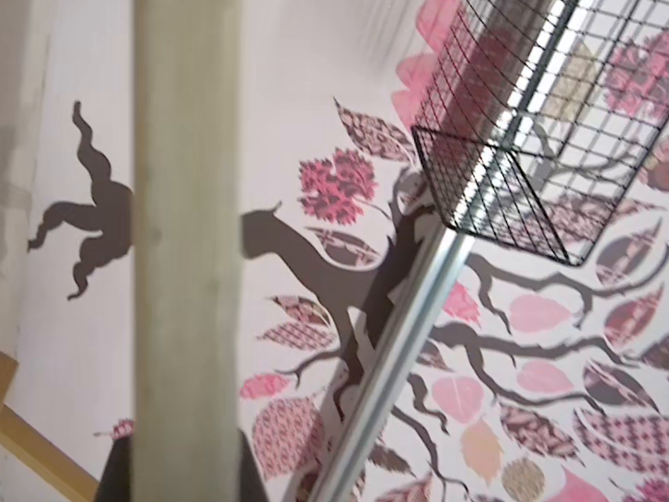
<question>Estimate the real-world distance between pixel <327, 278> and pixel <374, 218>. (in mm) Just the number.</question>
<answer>89</answer>
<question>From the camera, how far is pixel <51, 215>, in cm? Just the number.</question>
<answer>64.4</answer>
